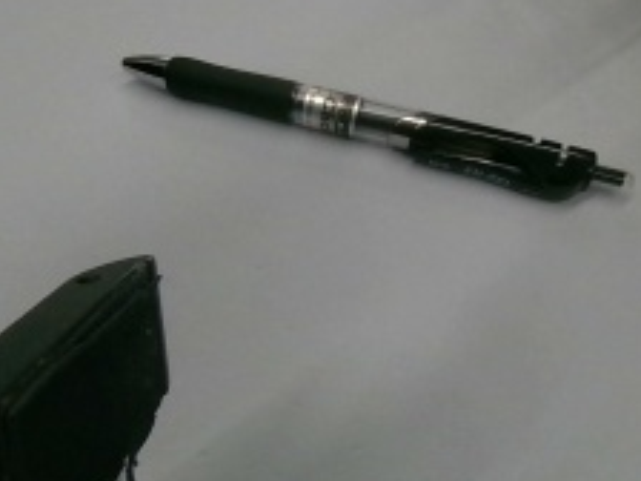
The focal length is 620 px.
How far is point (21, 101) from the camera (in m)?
0.184
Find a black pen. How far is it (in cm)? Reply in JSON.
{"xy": [373, 124], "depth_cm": 17.6}
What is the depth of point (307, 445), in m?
0.128
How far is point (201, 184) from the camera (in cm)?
16.8
